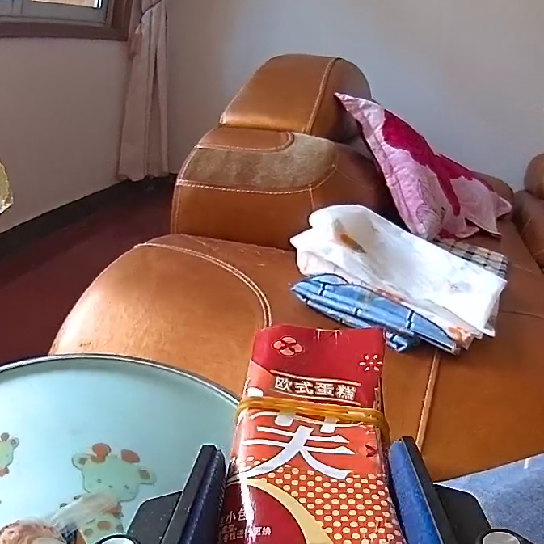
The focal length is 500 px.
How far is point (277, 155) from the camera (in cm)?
107.8
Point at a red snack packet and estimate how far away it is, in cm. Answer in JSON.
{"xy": [305, 478], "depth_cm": 11.2}
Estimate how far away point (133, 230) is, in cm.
210.8
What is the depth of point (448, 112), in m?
2.190
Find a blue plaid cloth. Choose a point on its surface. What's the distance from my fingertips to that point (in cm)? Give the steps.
Where the fingertips would meet: pixel (305, 466), depth ≈ 12.9 cm
Blue plaid cloth: pixel (350, 304), depth ≈ 80.0 cm
Ahead = object depth - fingertip depth = 80.0 - 12.9 = 67.1 cm
Right of the fingertips ≈ 7.8 cm
Down from the fingertips ≈ -7.6 cm
Distance = √(ahead² + right² + down²) = √(67.1² + 7.8² + (-7.6)²) = 68.0 cm
